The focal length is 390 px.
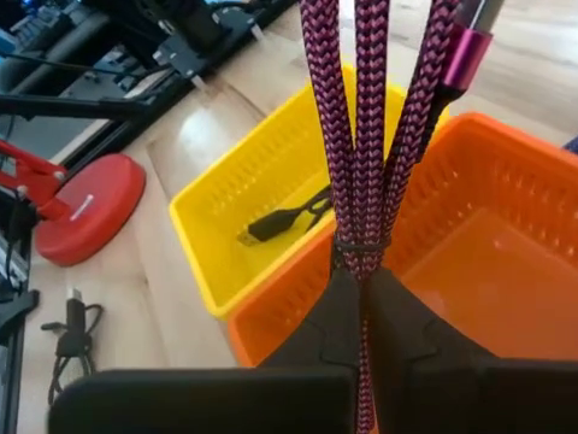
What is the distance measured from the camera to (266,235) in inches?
10.63

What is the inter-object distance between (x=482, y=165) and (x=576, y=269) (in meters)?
0.064

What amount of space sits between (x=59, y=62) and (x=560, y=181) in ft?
3.364

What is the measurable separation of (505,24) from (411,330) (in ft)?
1.090

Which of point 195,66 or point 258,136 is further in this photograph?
point 195,66

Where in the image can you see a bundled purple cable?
(359, 144)

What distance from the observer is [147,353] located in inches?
11.92

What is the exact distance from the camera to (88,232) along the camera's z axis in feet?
1.394

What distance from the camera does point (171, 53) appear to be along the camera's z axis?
0.622 metres

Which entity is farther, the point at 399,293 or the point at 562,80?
the point at 562,80

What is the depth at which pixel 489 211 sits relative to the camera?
20.4cm

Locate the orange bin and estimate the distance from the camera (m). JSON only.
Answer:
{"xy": [565, 206], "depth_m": 0.150}

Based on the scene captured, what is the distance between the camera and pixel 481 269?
0.193 m

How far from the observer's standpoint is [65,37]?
94.1cm

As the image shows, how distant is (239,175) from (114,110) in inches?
13.60

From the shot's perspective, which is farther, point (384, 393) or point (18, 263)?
point (18, 263)

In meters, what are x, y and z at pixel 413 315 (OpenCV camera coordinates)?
(0.024, 0.019, 0.074)

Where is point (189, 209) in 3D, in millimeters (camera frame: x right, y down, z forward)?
(-66, -5, 268)

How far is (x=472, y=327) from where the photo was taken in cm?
18.0
